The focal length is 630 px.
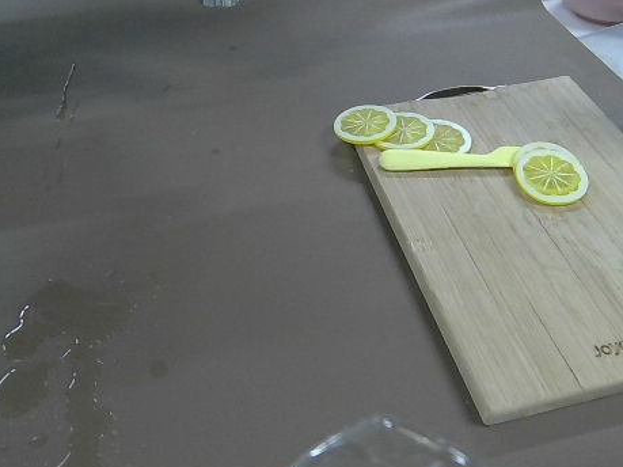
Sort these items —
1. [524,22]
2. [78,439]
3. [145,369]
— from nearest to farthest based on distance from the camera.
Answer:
1. [78,439]
2. [145,369]
3. [524,22]

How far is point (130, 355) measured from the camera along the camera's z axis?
0.436 metres

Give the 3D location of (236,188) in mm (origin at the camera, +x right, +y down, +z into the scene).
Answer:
(-66, -40, 554)

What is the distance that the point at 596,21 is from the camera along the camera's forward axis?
92.7 cm

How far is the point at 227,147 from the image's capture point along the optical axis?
595 millimetres

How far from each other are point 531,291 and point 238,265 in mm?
219

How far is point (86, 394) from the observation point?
41.5 centimetres

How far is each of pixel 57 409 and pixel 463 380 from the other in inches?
10.45

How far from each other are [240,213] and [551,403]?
0.281m

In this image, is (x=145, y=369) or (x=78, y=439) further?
(x=145, y=369)

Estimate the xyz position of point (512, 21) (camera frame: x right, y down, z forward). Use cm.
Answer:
(24.1, -25.5, 75.1)

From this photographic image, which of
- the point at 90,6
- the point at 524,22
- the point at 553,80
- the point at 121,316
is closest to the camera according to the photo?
the point at 121,316

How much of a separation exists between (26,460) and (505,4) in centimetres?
71.3

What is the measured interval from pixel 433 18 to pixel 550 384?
1.687ft

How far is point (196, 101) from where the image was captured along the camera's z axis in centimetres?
65.0

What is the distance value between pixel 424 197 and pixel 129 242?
0.243 meters

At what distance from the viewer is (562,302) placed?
43.7 cm

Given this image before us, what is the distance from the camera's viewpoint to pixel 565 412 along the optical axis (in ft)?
1.302

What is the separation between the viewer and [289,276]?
0.481 meters

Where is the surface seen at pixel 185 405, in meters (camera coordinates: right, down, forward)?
(-0.082, 0.111, 0.408)

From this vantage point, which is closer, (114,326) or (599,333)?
(599,333)

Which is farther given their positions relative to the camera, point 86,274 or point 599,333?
point 86,274

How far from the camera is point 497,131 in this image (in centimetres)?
57.3
